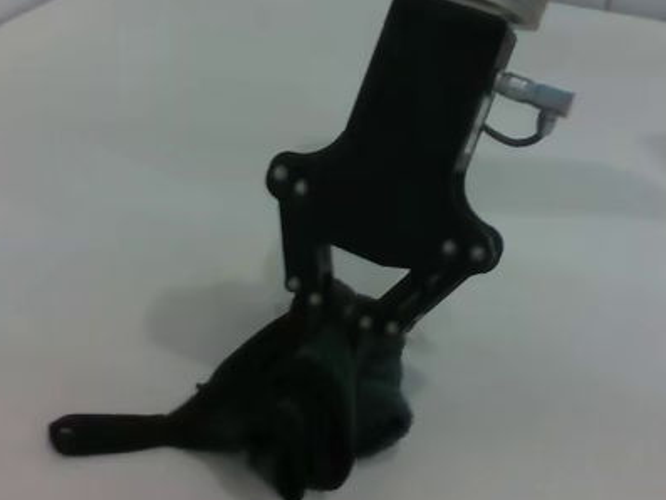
Input: What is the range offset of the spot at pixel (255, 161) behind the spot at pixel (192, 423)?
Output: 19.3 centimetres
Input: Guess how far the spot at pixel (22, 359) is from the lens.
Output: 41.0 centimetres
Input: Is it the spot at pixel (200, 366) or the spot at pixel (567, 239) that's closer to the camera?
Output: the spot at pixel (200, 366)
Input: Work out whether the spot at pixel (239, 39) or the spot at pixel (453, 442) is the more distant one.
Output: the spot at pixel (239, 39)
Input: What is the direct line distance between the spot at pixel (200, 366) and the spot at pixel (255, 161)?
Output: 18.3 centimetres
Input: Between the spot at pixel (239, 39) and the spot at pixel (192, 423), what's the distance?
Output: 40.7 centimetres
